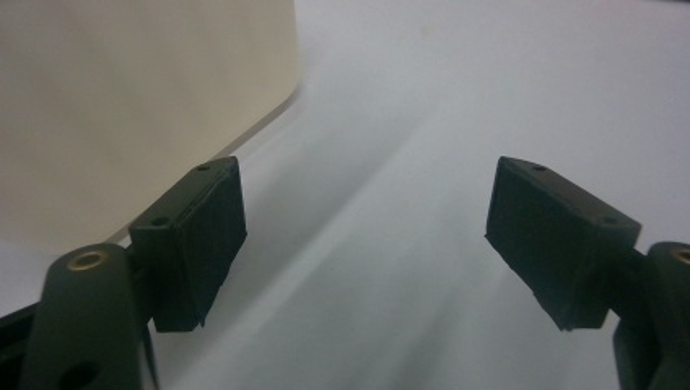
does the white divided container @ [122, 98] sit further than 0.079 metres away from the lens
Return a boolean.
Answer:
true
If you stretched a string from the white divided container @ [122, 98] straight to the spot at [305, 85], how long would it be (meters)? Leave out the unit.
Answer:
0.092
In this picture, how far from the camera is the spot at [604, 281] (meters)? Leave out the unit.
Answer:
0.072
What depth does the camera see the spot at [632, 355] at (meters)? Leave out the unit.
Answer:
0.062
From this vantage point, how far off is the spot at [142, 151] (meters)? Leave out the unit.
Answer:
0.118
0.14 metres: is the spot at [591, 25] farther than that from the camera? Return a boolean.
Answer:
true
How far back from the lens is the spot at [578, 28] (meters)? Leave out the unit.
Answer:
0.188
Is the spot at [305, 85] farther from the camera than the spot at [186, 358]? Return a boolean.
Answer:
true
